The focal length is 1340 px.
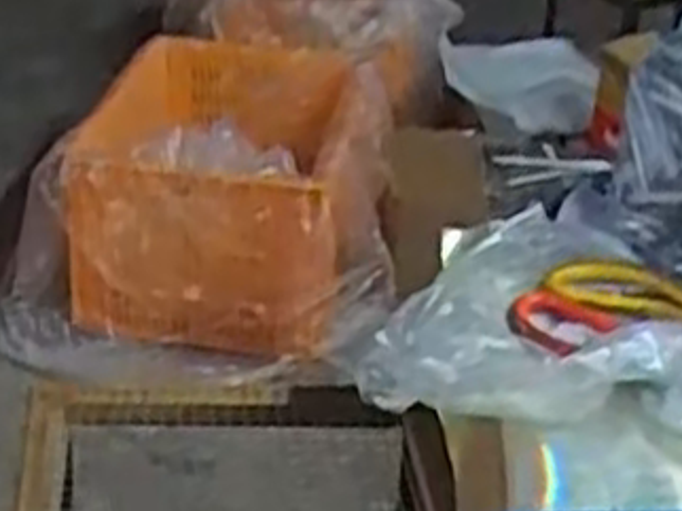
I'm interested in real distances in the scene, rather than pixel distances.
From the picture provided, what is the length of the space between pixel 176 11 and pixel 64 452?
4.823 feet

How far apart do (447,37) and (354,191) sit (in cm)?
82.6

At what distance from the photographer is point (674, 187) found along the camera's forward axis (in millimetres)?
901

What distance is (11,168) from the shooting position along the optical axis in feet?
7.333

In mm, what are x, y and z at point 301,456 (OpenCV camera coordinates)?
(-43, 217, 1465)

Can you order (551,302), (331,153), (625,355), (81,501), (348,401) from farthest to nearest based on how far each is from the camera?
(331,153), (81,501), (348,401), (551,302), (625,355)

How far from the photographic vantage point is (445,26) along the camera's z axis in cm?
239.3

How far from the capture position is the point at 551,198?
0.994 metres

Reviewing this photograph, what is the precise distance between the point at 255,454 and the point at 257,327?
0.267m

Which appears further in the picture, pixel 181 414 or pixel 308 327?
pixel 308 327

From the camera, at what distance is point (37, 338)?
173.7 centimetres

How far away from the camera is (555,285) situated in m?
0.859

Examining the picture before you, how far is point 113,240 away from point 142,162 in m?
0.110

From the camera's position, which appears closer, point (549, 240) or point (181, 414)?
point (549, 240)

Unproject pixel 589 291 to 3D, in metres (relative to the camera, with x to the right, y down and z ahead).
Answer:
(0.156, 0.022, 0.865)

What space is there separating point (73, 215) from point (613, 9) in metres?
1.161

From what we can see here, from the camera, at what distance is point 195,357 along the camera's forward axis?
1703mm

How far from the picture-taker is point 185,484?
1453 mm

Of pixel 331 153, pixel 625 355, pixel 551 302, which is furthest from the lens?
pixel 331 153

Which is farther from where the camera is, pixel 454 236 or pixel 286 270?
pixel 286 270

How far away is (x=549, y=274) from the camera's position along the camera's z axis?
865mm

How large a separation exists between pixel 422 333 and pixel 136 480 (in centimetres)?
72.1

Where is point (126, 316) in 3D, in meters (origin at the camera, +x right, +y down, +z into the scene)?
(-0.282, 0.081, 1.752)
